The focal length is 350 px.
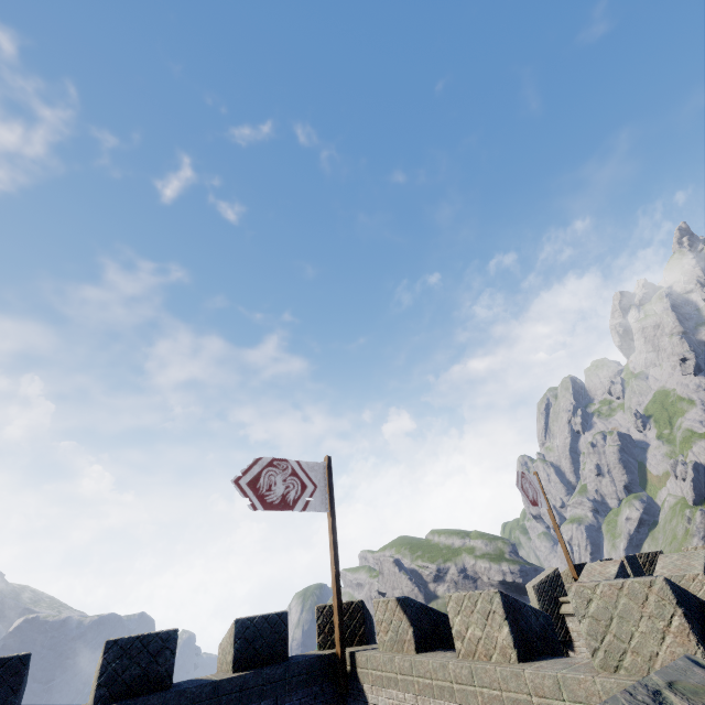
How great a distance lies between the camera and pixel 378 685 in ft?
24.7

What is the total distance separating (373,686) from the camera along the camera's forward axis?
7656 mm

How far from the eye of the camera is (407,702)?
270 inches

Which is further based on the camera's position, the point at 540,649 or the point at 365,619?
the point at 365,619

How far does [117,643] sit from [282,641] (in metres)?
3.57

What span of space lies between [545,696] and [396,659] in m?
3.36

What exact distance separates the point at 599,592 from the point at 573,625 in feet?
38.9

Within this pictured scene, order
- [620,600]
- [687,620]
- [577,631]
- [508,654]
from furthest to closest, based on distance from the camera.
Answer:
1. [577,631]
2. [508,654]
3. [620,600]
4. [687,620]

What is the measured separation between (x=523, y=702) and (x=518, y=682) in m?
0.22

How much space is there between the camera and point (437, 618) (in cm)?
788

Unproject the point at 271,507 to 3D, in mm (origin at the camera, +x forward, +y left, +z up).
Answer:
(9273, 2130, -4072)

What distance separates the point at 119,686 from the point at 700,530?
4362 inches

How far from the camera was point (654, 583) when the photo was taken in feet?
14.5

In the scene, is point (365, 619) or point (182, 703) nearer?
point (182, 703)

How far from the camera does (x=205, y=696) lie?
718 cm

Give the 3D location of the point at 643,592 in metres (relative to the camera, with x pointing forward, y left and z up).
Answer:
(4.48, -3.71, -3.05)

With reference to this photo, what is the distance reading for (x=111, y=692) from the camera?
265 inches

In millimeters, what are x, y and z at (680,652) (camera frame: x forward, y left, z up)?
(4105, -3817, -3496)

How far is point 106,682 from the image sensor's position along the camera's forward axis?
6766 mm

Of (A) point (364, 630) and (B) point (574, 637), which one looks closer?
(A) point (364, 630)

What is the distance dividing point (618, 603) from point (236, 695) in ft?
25.1

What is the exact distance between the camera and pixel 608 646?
15.3ft

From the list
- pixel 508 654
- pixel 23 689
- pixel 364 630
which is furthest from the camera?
pixel 364 630
